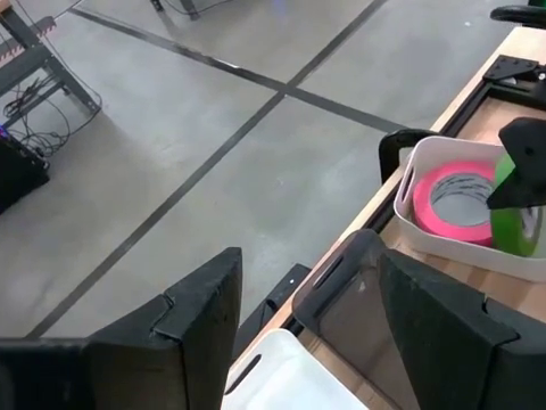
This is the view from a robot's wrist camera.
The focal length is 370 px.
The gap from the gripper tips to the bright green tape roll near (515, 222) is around 370 millimetres.
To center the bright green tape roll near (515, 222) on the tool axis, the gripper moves 241 millimetres to the right and 92 millimetres down.
